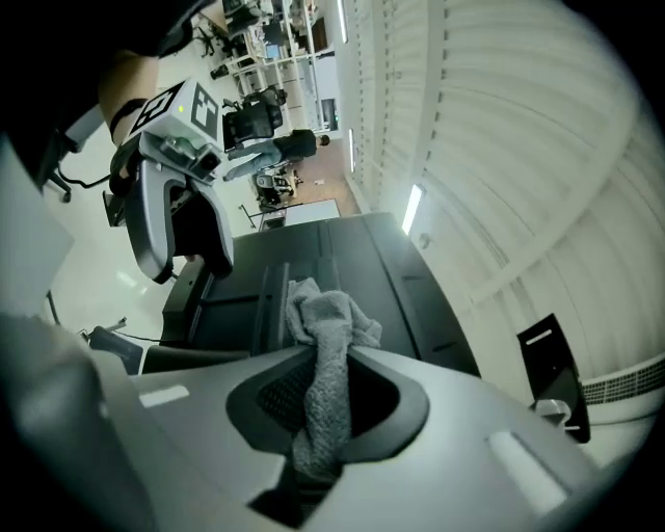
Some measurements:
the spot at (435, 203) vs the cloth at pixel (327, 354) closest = cloth at pixel (327, 354)
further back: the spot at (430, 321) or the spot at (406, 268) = spot at (406, 268)
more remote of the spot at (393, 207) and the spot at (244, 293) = spot at (393, 207)
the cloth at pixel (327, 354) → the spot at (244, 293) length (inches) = 13
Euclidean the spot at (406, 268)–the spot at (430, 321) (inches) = 5
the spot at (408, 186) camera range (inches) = 83
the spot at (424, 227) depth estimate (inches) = 85
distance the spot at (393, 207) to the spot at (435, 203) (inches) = 52
